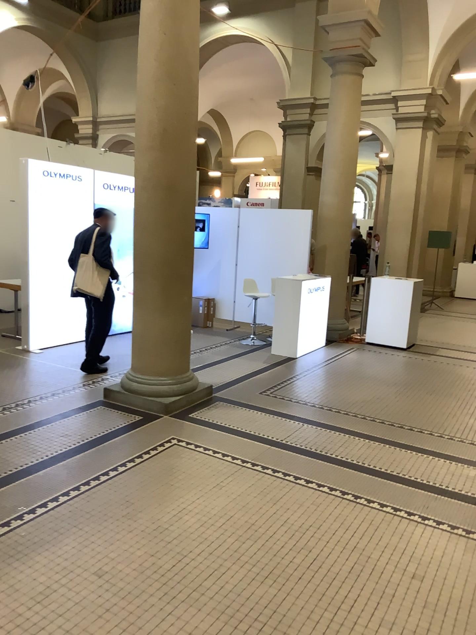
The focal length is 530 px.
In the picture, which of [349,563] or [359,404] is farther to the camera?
[359,404]

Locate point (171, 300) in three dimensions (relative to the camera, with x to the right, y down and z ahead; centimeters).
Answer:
(-59, -13, 456)

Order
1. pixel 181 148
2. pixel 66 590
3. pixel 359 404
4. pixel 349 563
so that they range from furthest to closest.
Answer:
1. pixel 359 404
2. pixel 181 148
3. pixel 349 563
4. pixel 66 590

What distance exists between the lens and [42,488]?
3119 millimetres

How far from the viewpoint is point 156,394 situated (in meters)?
4.55

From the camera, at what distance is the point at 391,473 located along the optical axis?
358 centimetres

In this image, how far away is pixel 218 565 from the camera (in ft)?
8.23

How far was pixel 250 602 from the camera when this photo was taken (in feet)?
7.46

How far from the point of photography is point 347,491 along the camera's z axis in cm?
330

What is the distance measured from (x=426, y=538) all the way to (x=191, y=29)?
13.3ft

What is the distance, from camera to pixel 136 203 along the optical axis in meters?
4.38

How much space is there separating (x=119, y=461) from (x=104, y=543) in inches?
36.4

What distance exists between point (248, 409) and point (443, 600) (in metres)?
2.51

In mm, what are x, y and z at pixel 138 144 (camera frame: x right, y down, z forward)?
(-807, -1382, 4262)

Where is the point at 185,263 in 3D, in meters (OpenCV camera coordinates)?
(-0.46, -0.45, 4.57)

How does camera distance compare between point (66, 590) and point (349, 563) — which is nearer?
point (66, 590)

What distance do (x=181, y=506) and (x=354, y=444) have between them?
1598 millimetres

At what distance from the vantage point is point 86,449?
12.1ft

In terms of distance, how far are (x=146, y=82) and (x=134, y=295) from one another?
1716 millimetres

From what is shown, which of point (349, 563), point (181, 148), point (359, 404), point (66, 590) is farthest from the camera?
point (359, 404)

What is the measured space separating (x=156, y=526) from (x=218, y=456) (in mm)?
959

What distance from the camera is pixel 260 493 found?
3.21m
